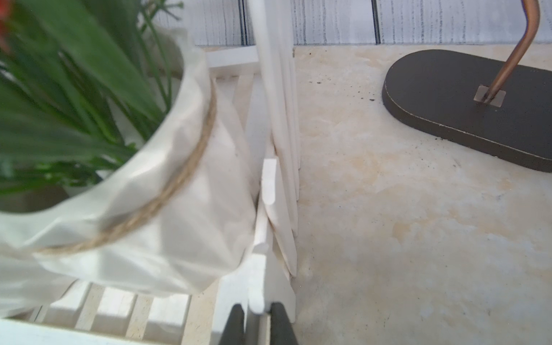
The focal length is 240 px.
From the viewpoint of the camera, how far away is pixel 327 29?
0.384 meters

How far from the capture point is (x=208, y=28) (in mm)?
427

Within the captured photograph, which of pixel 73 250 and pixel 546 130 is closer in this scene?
pixel 73 250

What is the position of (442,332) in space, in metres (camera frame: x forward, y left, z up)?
(0.199, -0.128, -0.115)

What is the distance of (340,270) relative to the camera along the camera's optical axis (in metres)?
0.229

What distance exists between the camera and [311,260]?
0.236 meters

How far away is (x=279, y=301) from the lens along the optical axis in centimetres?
10.1

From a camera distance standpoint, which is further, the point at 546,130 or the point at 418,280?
the point at 546,130

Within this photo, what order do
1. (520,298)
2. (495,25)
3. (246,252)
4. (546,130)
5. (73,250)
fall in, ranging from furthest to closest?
(495,25) → (546,130) → (520,298) → (246,252) → (73,250)

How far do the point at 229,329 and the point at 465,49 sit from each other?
0.421m

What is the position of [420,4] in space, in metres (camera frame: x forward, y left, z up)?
(0.333, -0.190, 0.208)

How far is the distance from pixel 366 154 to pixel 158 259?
246 millimetres

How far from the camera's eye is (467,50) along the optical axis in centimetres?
33.6

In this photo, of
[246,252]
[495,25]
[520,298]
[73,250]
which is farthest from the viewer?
[495,25]

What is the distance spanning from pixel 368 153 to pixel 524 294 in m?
0.159

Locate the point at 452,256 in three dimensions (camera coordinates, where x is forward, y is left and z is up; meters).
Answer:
(0.222, -0.151, -0.067)

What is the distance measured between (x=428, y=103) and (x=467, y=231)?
13.1cm

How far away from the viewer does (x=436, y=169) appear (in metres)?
0.261

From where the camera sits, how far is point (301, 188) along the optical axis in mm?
271

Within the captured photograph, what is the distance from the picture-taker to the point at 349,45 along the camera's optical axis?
376mm

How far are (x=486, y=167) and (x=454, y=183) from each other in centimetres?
3.6

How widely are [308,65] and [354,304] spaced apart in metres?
0.297

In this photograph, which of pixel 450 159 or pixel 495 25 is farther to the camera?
pixel 495 25
